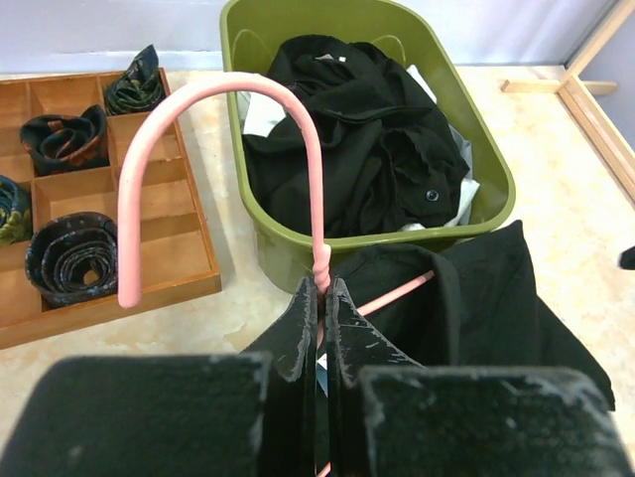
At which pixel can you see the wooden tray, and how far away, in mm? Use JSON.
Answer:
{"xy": [190, 262], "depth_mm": 467}

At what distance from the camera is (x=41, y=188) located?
0.447m

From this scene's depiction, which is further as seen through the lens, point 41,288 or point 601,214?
point 601,214

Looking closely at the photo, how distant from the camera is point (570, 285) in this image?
0.550 m

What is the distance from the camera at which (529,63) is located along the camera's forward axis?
87.9cm

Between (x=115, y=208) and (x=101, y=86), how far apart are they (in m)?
0.186

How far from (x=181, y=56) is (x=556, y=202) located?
66.9 cm

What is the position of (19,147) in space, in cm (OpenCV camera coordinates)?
(-37.7, -11.4, 47.6)

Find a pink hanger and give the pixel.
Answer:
[225, 81]

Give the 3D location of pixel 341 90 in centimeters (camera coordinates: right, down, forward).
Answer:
(2.0, -15.7, 40.9)

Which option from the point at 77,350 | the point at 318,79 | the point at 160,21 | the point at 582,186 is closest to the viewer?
the point at 77,350

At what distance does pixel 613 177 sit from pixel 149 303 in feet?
2.566

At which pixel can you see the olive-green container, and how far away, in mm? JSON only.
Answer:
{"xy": [289, 253], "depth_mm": 354}

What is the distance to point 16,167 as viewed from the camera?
0.473m

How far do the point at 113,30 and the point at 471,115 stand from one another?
1.775ft

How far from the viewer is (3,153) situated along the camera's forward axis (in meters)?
0.472

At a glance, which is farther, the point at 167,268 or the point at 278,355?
the point at 167,268

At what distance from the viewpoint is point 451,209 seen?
0.414 metres

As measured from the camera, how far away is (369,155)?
36.4cm

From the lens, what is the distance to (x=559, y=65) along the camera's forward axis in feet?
2.933
